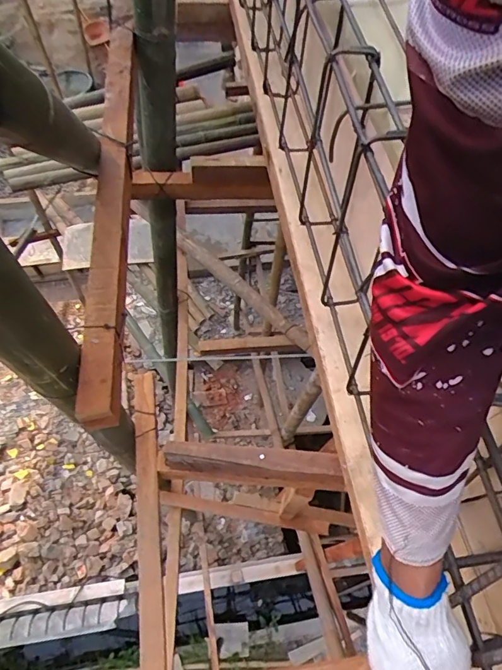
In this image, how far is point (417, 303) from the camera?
0.900 feet

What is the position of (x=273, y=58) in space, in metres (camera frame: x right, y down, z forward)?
(0.054, -0.669, 1.094)

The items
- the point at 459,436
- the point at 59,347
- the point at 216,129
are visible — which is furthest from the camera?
the point at 216,129

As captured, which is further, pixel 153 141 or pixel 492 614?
pixel 153 141

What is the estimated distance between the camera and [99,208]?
24.24 inches

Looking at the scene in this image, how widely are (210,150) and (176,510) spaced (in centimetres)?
154.4

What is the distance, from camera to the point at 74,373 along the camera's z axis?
0.508 meters

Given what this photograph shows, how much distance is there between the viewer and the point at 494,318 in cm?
27.9

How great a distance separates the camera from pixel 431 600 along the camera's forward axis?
0.342 m

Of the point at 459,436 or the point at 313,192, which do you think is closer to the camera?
the point at 459,436

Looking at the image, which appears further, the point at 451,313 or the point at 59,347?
the point at 59,347

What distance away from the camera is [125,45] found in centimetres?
78.7

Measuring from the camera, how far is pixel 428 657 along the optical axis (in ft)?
1.143

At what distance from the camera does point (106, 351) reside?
20.30 inches

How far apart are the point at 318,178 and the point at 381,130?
18.5 cm

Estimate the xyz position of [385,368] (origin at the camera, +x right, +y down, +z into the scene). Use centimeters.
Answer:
(8.8, 2.2, 29.7)

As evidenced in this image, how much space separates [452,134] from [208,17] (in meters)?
1.543

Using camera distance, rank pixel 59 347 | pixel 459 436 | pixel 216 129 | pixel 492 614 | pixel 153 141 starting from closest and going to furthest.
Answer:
1. pixel 459 436
2. pixel 59 347
3. pixel 492 614
4. pixel 153 141
5. pixel 216 129

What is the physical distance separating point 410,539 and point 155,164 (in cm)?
101.3

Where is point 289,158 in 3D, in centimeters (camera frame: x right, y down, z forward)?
(8.2, -37.1, 95.0)

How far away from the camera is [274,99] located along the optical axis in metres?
1.057

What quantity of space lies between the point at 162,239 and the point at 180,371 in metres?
0.509

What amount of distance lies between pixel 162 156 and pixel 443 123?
1.013m
